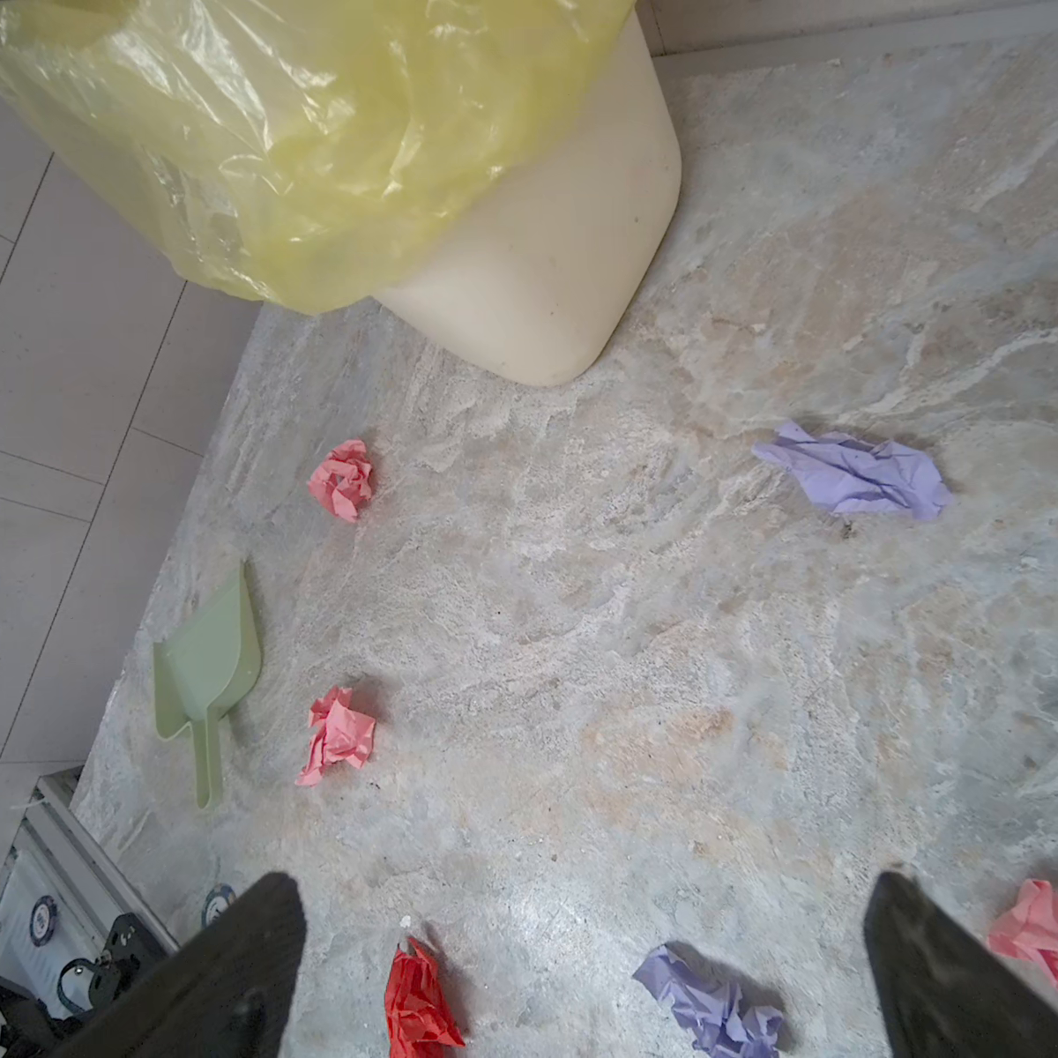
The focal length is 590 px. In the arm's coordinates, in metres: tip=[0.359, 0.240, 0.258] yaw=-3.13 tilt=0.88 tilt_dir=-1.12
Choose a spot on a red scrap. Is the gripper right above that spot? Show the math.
Red scrap: at (418, 1002)
Going straight down, the gripper lands at: (782, 815)
Error right in the image ≈ -0.215 m
Error up in the image ≈ -0.101 m
Image right, in the arm's axes = (cos(yaw), sin(yaw)) = (cos(-3.13), sin(-3.13)) = (-1.000, -0.012)
Image up, in the arm's axes = (-sin(yaw), cos(yaw)) = (0.012, -1.000)
Move = error right · image right + error up · image up = -0.215 · (-1.000, -0.012) + (-0.101) · (0.012, -1.000) = (0.214, 0.104) m
Target = tip + move = (0.359, 0.240) + (0.214, 0.104) = (0.573, 0.344) m
Length of the move = √(0.214² + 0.104²) = 0.238 m
Lined up (within 0.02 m)? 0.238 ≥ 0.02, so no
